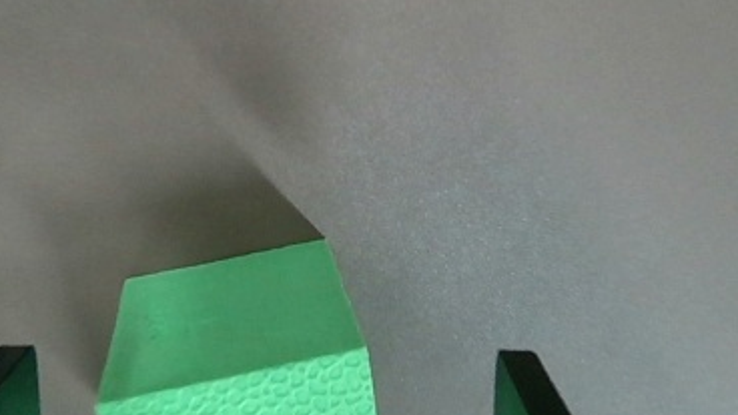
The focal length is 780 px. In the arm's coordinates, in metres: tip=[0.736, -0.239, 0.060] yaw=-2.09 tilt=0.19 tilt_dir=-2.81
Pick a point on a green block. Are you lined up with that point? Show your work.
Green block: pixel (235, 411)
Where the gripper would land: (263, 376)
Offset right in the image ≈ -0.007 m
Offset up in the image ≈ -0.006 m
Image right, in the arm's axes = (cos(yaw), sin(yaw)) = (cos(-2.09), sin(-2.09)) = (-0.496, -0.868)
Image up, in the arm's axes = (-sin(yaw), cos(yaw)) = (0.868, -0.496)
Move = offset right · image right + offset up · image up = -0.007 · (-0.496, -0.868) + (-0.006) · (0.868, -0.496) = (-0.002, 0.009) m
Goal = tip + move = (0.736, -0.239) + (-0.002, 0.009) = (0.734, -0.230) m
Length of the move = √((-0.002)² + 0.009²) = 0.009 m
Lined up (within 0.02 m)? 0.009 < 0.02, so yes
